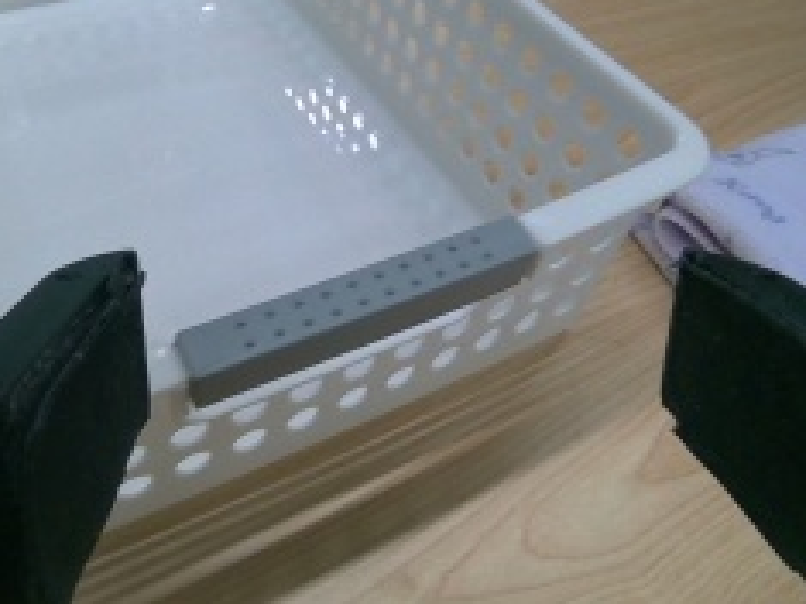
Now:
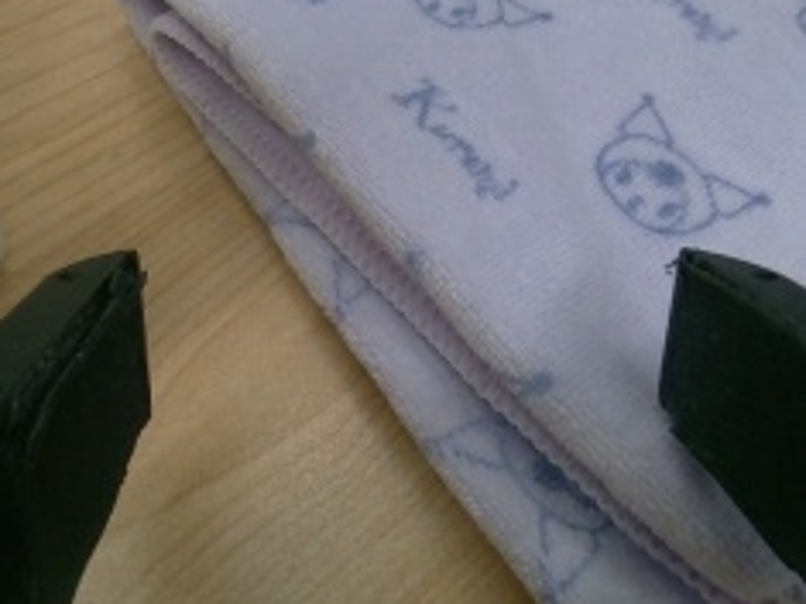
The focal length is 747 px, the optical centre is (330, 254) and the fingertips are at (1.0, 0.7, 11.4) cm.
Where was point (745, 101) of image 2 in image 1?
out of view
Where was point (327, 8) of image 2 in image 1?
[783, 227]
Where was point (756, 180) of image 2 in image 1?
out of view
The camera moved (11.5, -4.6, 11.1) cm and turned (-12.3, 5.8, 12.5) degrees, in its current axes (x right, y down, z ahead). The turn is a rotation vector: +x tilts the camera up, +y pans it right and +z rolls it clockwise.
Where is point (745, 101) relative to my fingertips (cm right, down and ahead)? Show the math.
Match in image 1: out of view, so can't triangulate
Depth by eye ≈ 13.6 cm
Right of the camera = (x - centre x) * depth / focal length = (745 - 330) * 13.6 / 747 = 7.6 cm
Down from the camera = (y - centre y) * depth / focal length = (101 - 254) * 13.6 / 747 = -2.8 cm
From the fingertips = (right, down, depth) - fingertips = (7.6, -2.8, 13.6) - (1.0, 0.7, 11.4) = (6.6, -3.5, 2.2) cm
Between the fingers? no
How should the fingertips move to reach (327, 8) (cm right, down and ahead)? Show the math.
Match in image 1: (783, 227)
Lens distortion: small
Without the rotation = (783, 227) rotated by (12.3, -5.8, -12.5) degrees = (669, -20)
Shift in x = 669 - 327 = 342 px
Pixels from centre = 669 - 330 = 339 px
Depth = (focal length * move right - pixels from centre * move ahead) / shift = (747 * 11.5 - 339 * 11.1) / 342 = (8590.5 - 3762.9) / 342 = 4827.6 / 342 = 14.1 cm
Right of the camera = (x - centre x) * depth / focal length = (327 - 330) * 14.1 / 747 = -0.1 cm
Down from the camera = (y - centre y) * depth / focal length = (8 - 254) * 14.1 / 747 = -4.6 cm
From the fingertips = (right, down, depth) - fingertips = (-0.1, -4.6, 14.1) - (1.0, 0.7, 11.4) = (-1.1, -5.3, 2.7) cm
Between the fingers? no
